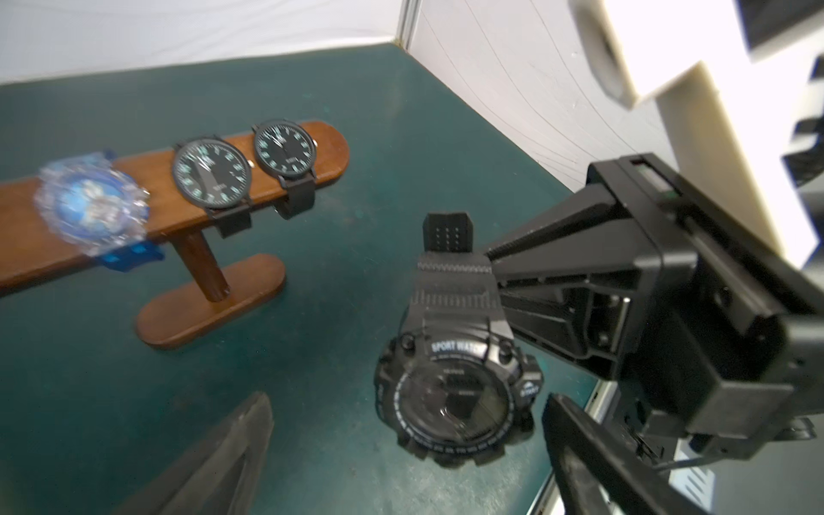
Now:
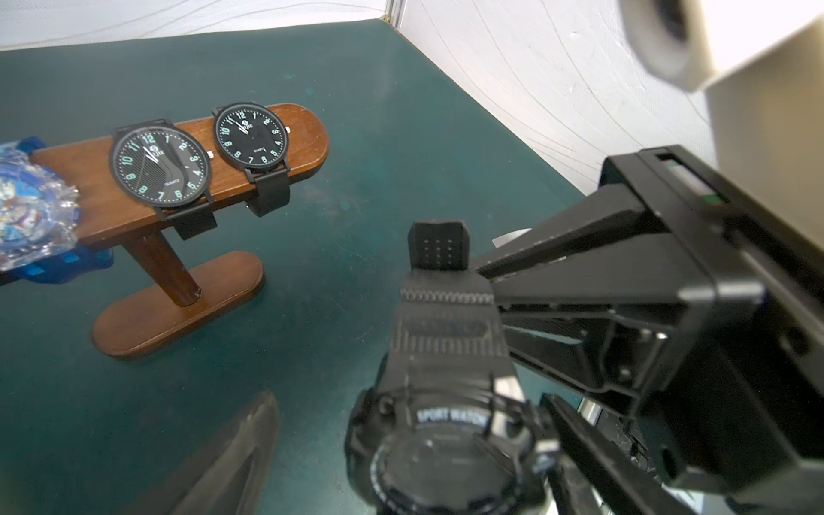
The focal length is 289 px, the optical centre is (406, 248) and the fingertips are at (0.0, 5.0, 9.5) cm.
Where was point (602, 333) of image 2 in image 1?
[584, 306]
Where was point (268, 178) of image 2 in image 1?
[298, 185]
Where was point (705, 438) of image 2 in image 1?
[665, 387]
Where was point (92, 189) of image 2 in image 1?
[157, 191]
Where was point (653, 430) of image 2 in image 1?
[629, 387]
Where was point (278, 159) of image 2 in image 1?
[306, 168]
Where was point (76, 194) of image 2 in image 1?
[147, 195]
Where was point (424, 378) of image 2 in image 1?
[436, 322]
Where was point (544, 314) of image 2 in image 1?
[536, 290]
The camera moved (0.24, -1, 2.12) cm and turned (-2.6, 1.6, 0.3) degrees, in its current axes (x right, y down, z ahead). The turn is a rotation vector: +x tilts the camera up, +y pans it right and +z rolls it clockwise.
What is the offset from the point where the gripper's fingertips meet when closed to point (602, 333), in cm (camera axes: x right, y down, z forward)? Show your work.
In image 1: (584, 306)
Lens distortion: small
Without the rotation = (584, 306) rotated by (2.6, -1.6, -0.3) degrees = (572, 291)
Parallax in y = 291 − 333 = -42 px
Pixels from centre = 291 − 248 = 43 px
Depth = (focal length × move down − pixels from centre × move ahead) / parallax = (289 × (-1) − 43 × 2.12) / (-42) = (-289 − 91.16) / (-42) = -380.16 / (-42) = 9.1 cm
Right of the camera ≈ 6.1 cm
Down from the camera ≈ 2.5 cm
Offset = (right, down, depth) − fingertips = (6.1, 2.5, 9.1) − (0.0, 5.0, 9.5) = (6.1, -2.5, -0.4) cm
Would closing now pinch that exact spot? no
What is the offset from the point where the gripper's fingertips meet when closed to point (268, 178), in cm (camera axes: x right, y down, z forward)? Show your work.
In image 1: (298, 185)
Lens distortion: small
Without the rotation = (298, 185) rotated by (2.6, -1.6, -0.3) degrees = (287, 171)
Parallax in x = 287 − 268 = 19 px
Pixels from centre = 287 − 406 = -119 px
Depth = (focal length × move right − pixels from centre × move ahead) / parallax = (289 × 0.24 − (-119) × 2.12) / 19 = (69.36 − (-252.28)) / 19 = 321.64 / 19 = 16.9 cm
Right of the camera ≈ -8.1 cm
Down from the camera ≈ -3.8 cm
Offset = (right, down, depth) − fingertips = (-8.1, -3.8, 16.9) − (0.0, 5.0, 9.5) = (-8.1, -8.8, 7.4) cm
Would closing now pinch that exact spot? no
